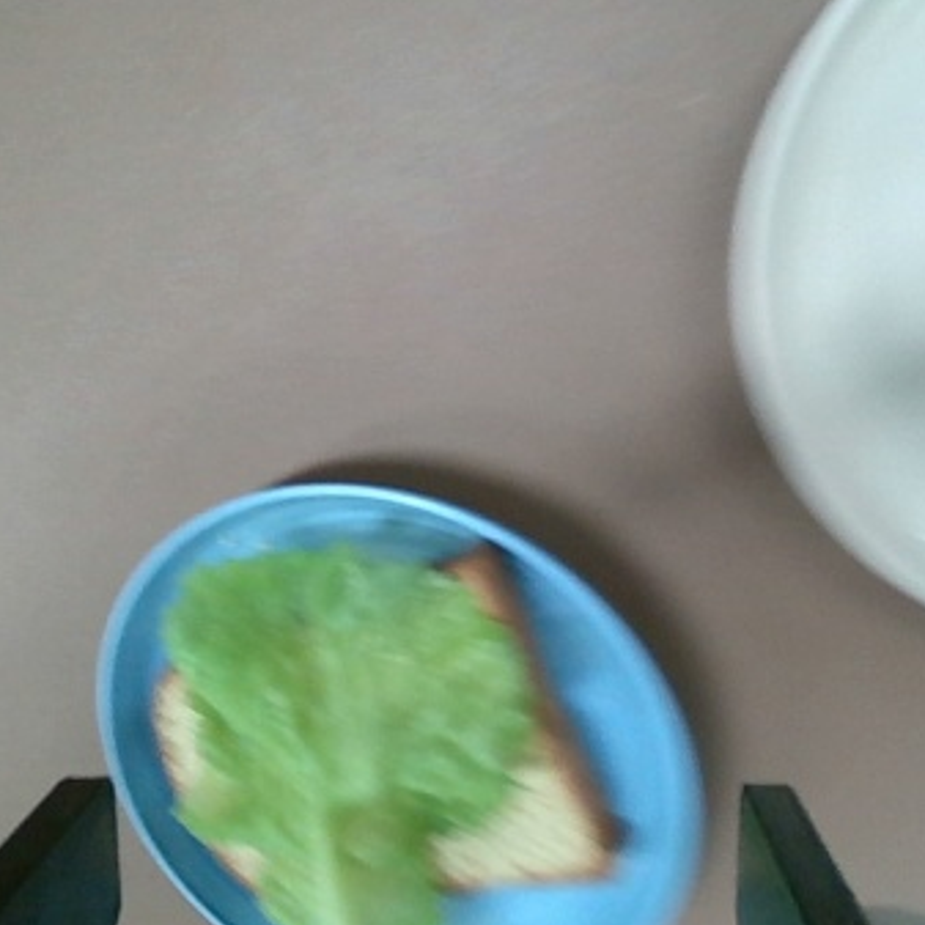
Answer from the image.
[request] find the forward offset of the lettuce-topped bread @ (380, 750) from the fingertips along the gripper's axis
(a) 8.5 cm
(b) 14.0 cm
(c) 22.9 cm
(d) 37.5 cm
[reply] b
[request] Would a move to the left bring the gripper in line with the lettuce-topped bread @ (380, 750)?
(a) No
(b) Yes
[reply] b
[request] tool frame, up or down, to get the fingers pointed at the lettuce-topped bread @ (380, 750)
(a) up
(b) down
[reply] b
